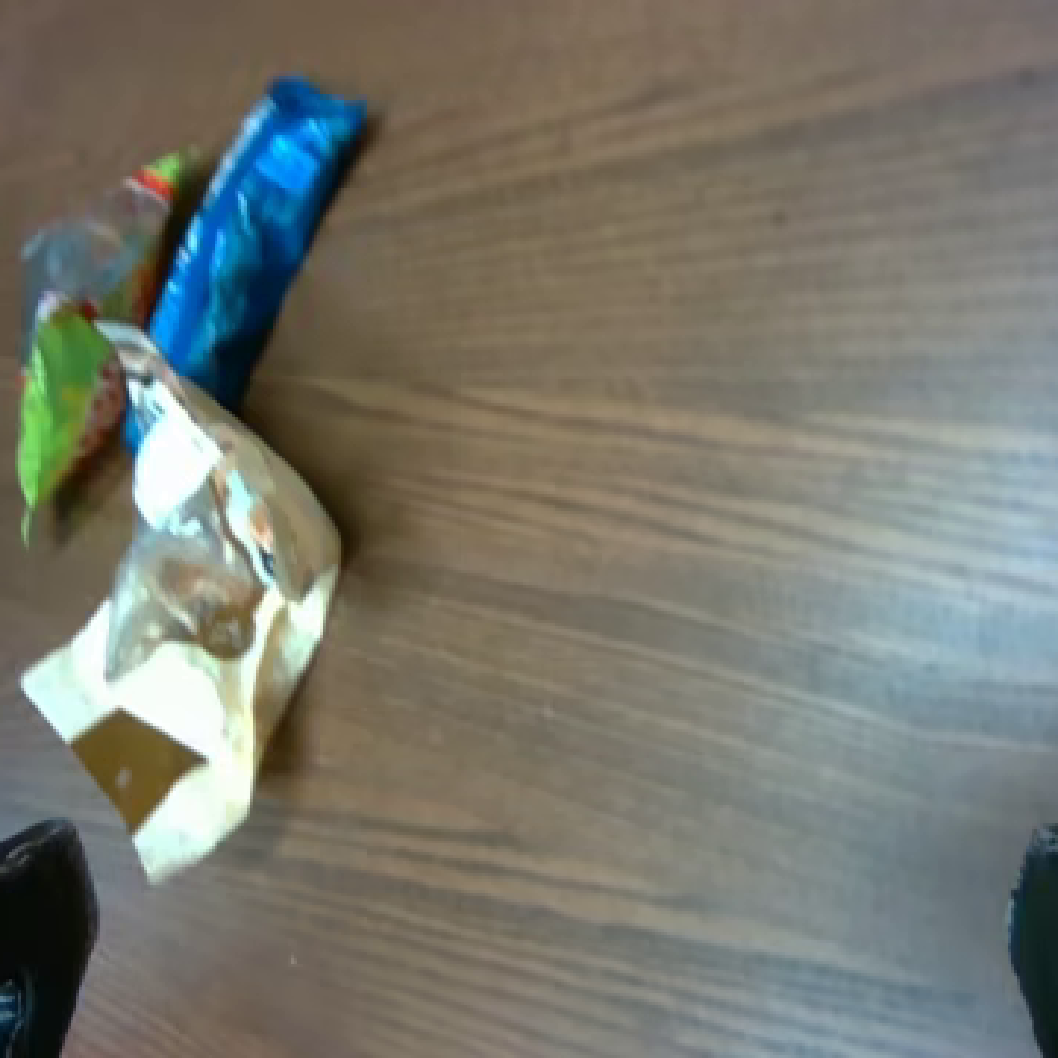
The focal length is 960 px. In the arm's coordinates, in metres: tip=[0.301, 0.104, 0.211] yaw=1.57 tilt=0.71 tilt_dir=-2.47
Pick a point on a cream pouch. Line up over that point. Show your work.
Cream pouch: at (189, 636)
Going straight down, the gripper lands at: (895, 713)
Error right in the image ≈ -0.273 m
Error up in the image ≈ 0.021 m
Image right, in the arm's axes = (cos(yaw), sin(yaw)) = (cos(1.57), sin(1.57)) = (0.001, 1.000)
Image up, in the arm's axes = (-sin(yaw), cos(yaw)) = (-1.000, 0.001)
Move = error right × image right + error up × image up = -0.273 × (0.001, 1.000) + 0.021 × (-1.000, 0.001) = (-0.021, -0.273) m
New position = tip + move = (0.301, 0.104) + (-0.021, -0.273) = (0.280, -0.169) m
Length of the move = √((-0.021)² + (-0.273)²) = 0.274 m
Already lined up (within 0.02 m)? 0.274 ≥ 0.02, so no
